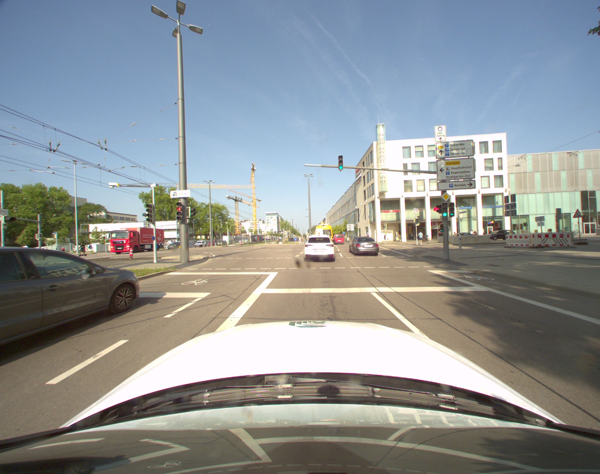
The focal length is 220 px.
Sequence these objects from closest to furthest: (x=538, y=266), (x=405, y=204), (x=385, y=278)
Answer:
(x=385, y=278)
(x=538, y=266)
(x=405, y=204)

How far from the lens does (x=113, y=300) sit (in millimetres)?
4475

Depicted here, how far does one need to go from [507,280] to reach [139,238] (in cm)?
3962

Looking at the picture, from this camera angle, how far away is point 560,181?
1866 inches

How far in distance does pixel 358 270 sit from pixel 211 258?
10810mm

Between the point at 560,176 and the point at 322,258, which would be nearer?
the point at 322,258

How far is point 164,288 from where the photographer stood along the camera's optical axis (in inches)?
267

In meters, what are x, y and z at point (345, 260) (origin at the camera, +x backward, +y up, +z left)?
(-13.63, -1.49, -2.51)

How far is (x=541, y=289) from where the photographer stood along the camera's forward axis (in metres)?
6.06

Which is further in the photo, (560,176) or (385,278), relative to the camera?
(560,176)

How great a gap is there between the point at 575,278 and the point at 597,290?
1.60 meters

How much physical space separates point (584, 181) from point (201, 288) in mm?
74882

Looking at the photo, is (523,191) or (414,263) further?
(523,191)

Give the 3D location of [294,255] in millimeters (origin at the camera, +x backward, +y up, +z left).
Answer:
(-18084, -1541, 791)

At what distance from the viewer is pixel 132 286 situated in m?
4.92

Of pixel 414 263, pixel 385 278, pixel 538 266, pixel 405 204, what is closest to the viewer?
pixel 385 278

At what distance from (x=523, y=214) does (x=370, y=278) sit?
60.2m

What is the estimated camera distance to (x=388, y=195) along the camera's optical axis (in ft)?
154

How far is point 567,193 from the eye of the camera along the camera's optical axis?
47.4 metres

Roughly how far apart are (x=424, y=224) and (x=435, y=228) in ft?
9.93

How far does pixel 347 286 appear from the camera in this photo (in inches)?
269

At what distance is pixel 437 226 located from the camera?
51709mm

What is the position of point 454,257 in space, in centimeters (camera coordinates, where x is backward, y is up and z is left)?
(-1373, -129, -920)
